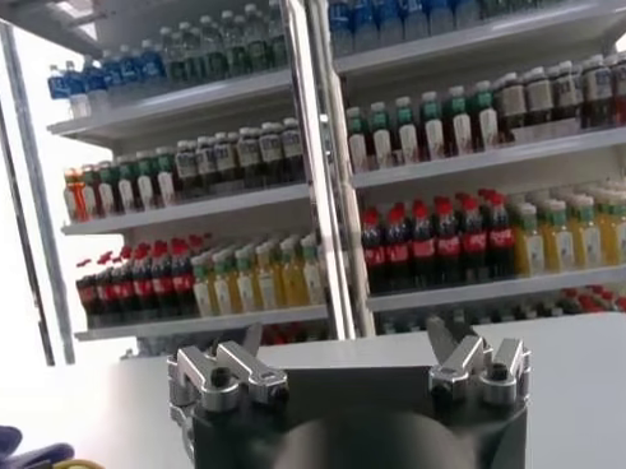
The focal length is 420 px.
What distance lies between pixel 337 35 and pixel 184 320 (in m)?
0.976

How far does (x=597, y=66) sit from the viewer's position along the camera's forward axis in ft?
3.499

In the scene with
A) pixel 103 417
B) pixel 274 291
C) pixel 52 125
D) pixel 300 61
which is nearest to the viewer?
pixel 103 417

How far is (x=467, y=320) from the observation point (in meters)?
1.278

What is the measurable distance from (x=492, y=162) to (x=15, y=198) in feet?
4.690

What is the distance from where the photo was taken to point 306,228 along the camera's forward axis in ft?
5.275

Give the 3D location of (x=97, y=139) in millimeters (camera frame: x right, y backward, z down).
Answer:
(-825, -1666, -364)

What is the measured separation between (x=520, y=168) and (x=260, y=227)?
953 mm

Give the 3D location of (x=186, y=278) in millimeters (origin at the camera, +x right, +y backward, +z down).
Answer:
(-397, -1357, 139)

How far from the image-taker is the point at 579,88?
1.078 m

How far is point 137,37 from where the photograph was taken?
175.1 centimetres

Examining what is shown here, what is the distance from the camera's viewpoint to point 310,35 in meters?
1.124

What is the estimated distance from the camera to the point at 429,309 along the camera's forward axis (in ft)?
4.459

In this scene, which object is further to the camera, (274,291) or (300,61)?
(274,291)

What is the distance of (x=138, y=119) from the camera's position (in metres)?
1.444

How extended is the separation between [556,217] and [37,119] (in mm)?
2334

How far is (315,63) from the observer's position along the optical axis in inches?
44.51

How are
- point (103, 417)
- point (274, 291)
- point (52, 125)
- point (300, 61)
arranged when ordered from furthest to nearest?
1. point (52, 125)
2. point (274, 291)
3. point (300, 61)
4. point (103, 417)

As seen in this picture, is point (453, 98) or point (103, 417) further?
point (453, 98)

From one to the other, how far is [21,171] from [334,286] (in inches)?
74.96

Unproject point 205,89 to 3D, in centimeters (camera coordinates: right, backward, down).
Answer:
(-32.5, -131.3, -44.1)

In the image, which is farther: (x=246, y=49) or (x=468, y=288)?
(x=246, y=49)

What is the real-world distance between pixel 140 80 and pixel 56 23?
48.1 cm
